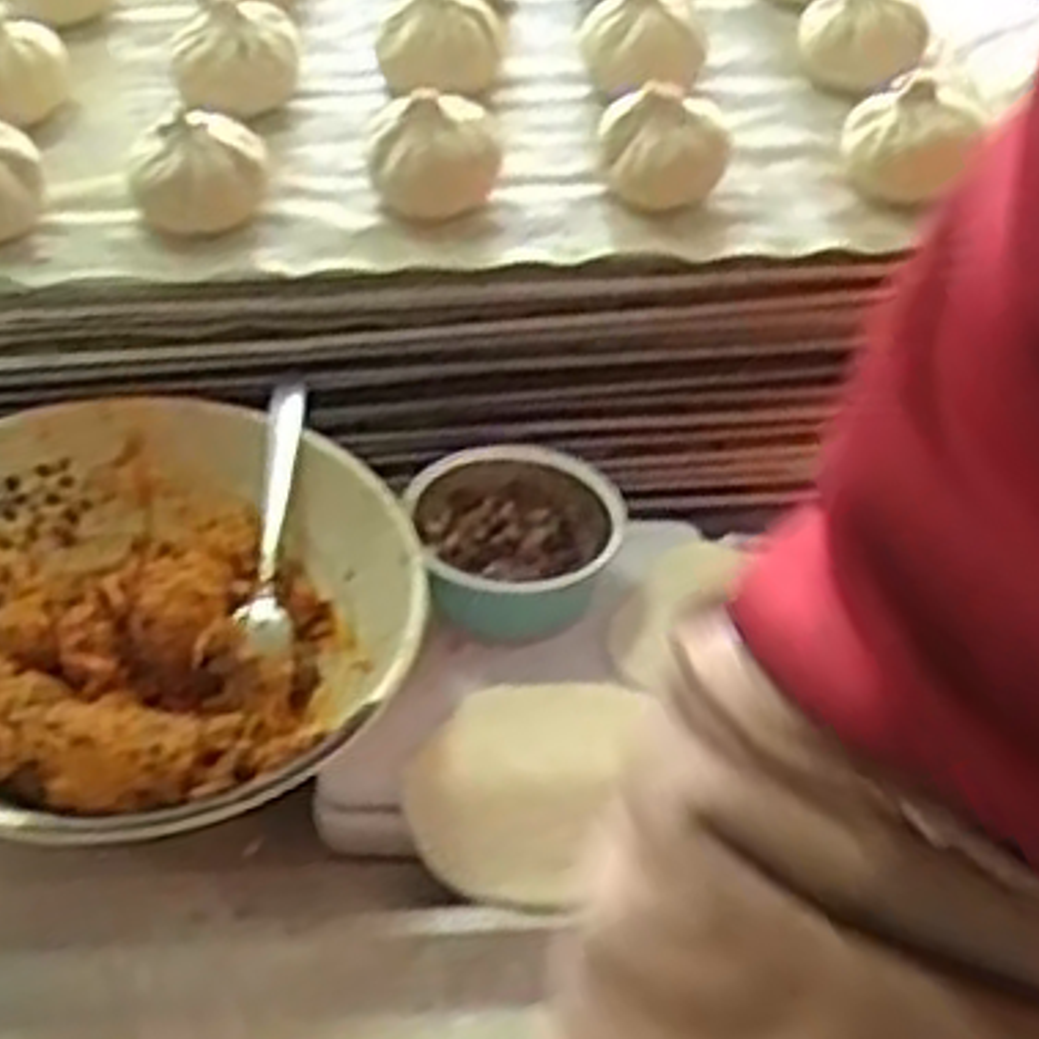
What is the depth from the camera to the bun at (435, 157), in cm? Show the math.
Edges: (366, 157), (502, 157)
Actual size parallel to the image plane ≈ 5.5 cm
Size in pixels = 502 - 366 = 136 px
Focal length ≈ 1640 px
Distance from the camera = focal length · actual size / size in pixels = 1640 · 5.5 / 136 = 66.3 cm
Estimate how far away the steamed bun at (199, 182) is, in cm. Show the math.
Edges: (128, 175), (270, 175)
Actual size parallel to the image plane ≈ 5.7 cm
Size in pixels = 270 - 128 = 142 px
Distance from the camera = focal length · actual size / size in pixels = 1640 · 5.7 / 142 = 65.8 cm
